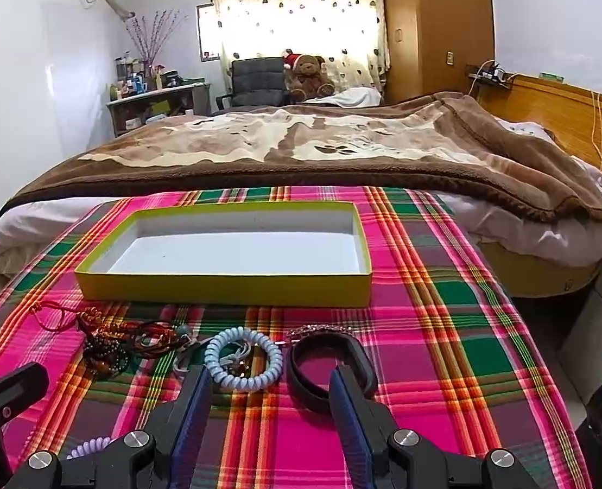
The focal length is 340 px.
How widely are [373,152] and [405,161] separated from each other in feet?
0.564

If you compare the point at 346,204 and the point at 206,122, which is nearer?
the point at 346,204

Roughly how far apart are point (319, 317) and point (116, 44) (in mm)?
3013

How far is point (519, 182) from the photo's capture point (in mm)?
649

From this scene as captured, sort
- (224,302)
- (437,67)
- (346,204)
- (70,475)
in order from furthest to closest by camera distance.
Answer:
(437,67), (346,204), (224,302), (70,475)

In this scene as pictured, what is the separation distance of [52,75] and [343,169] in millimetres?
2003

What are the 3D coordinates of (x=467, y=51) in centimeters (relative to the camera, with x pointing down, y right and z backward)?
(-125.5, 107.0, -167.9)

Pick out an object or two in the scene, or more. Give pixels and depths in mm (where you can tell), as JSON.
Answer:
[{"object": "pale blue coil bracelet", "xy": [244, 359]}, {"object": "black bangle", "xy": [325, 367]}, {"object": "brown blanket", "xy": [314, 150], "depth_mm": 1008}, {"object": "yellow tray", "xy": [225, 292], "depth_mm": 267}, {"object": "lilac coil bracelet", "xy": [87, 446]}]

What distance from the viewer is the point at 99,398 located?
185 millimetres

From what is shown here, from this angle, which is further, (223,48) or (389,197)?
(223,48)

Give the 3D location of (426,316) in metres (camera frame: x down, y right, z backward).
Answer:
(0.057, 0.105, -0.260)

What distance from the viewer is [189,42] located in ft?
7.670

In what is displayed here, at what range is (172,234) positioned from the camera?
1.304 ft

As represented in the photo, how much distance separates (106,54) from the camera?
2023 mm

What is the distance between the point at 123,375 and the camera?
20.5 cm

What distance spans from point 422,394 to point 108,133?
8.860 ft

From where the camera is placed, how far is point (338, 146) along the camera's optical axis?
1.072m

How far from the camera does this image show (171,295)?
0.273 meters
